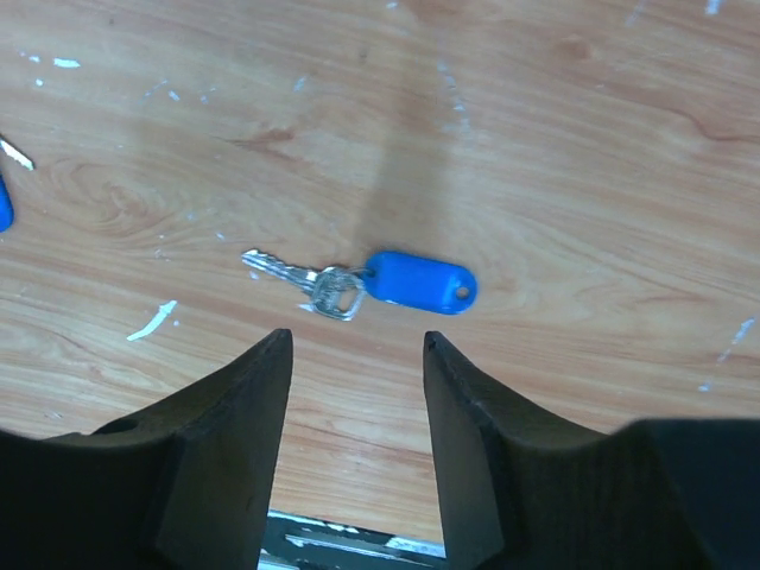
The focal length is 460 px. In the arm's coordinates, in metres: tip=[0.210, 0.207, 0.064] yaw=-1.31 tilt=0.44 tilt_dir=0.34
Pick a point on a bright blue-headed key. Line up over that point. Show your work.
Bright blue-headed key: at (397, 278)
Going straight down, the gripper lands at: (365, 280)
Offset right in the image ≈ 0.013 m
Offset up in the image ≈ 0.002 m
Image right, in the arm's axes = (cos(yaw), sin(yaw)) = (cos(-1.31), sin(-1.31)) = (0.258, -0.966)
Image up, in the arm's axes = (-sin(yaw), cos(yaw)) = (0.966, 0.258)
Move = offset right * image right + offset up * image up = 0.013 * (0.258, -0.966) + 0.002 * (0.966, 0.258) = (0.005, -0.012) m
New position = tip + move = (0.210, 0.207) + (0.005, -0.012) = (0.215, 0.195) m
Distance to move = sqrt(0.005^2 + (-0.012)^2) = 0.013 m
Lined up before the move (within 0.02 m)? 0.013 < 0.02, so yes
